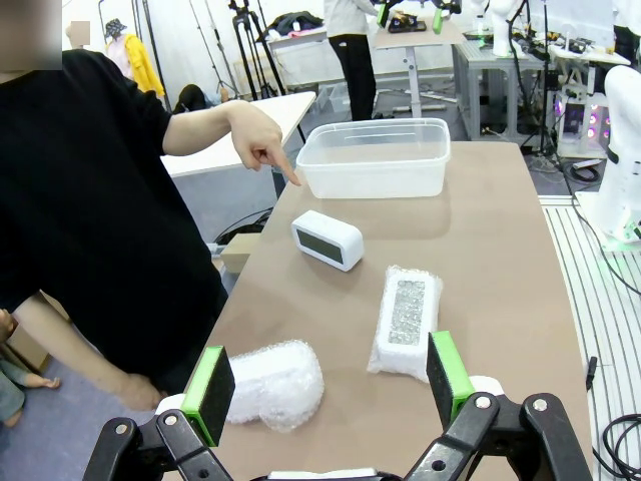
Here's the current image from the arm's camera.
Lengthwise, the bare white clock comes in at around 0.140 metres.
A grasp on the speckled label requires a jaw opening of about 0.042 metres.
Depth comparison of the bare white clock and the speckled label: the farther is the bare white clock.
